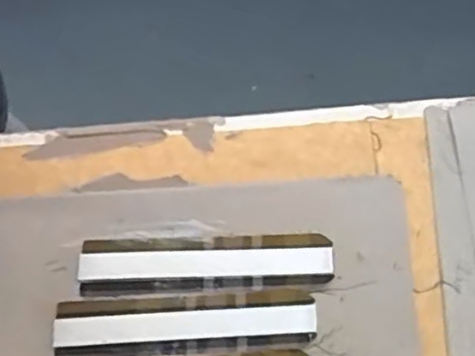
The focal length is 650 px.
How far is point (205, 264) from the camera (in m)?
0.365
